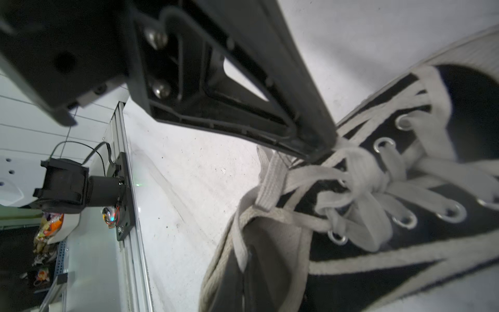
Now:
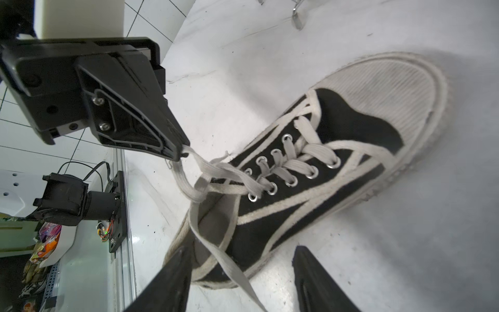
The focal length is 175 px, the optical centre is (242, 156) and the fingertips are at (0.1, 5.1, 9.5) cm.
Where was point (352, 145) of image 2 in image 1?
out of view
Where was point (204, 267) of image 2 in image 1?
out of view
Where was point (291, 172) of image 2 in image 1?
[405, 205]
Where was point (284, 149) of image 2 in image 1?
[383, 162]
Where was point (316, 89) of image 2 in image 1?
[437, 66]
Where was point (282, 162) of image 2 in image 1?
[385, 185]
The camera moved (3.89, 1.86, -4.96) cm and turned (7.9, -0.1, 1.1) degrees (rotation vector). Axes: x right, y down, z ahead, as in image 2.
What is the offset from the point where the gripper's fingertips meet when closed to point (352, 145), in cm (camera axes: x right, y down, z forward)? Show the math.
In image 1: out of view, so can't triangulate
Depth ≈ 11.2 cm
Right of the camera = (x − centre x) × depth ÷ focal length = (352 − 242) × 11.2 ÷ 175 = 7.0 cm
Down from the camera = (y − centre y) × depth ÷ focal length = (145 − 156) × 11.2 ÷ 175 = -0.7 cm
From the fingertips = (right, down, depth) − fingertips = (7.0, -0.7, 11.2) − (0.1, 5.1, 9.5) = (6.9, -5.8, 1.7) cm
Would the fingertips close on that exact spot? no
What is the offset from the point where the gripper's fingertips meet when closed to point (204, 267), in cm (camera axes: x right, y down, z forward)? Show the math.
In image 1: out of view, so can't triangulate
Depth ≈ 12.3 cm
Right of the camera ≈ -2.7 cm
Down from the camera ≈ 7.3 cm
From the fingertips = (right, down, depth) − fingertips = (-2.7, 7.3, 12.3) − (0.1, 5.1, 9.5) = (-2.8, 2.2, 2.8) cm
Would the fingertips close on that exact spot? no
